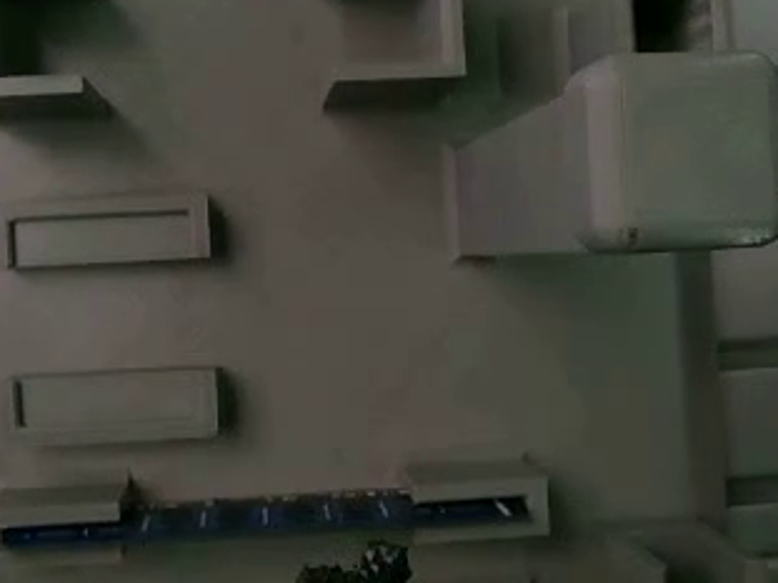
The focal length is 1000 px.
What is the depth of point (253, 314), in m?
0.28
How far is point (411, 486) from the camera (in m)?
0.26
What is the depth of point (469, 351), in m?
0.28
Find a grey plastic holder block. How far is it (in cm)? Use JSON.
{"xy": [96, 231], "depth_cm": 26.6}
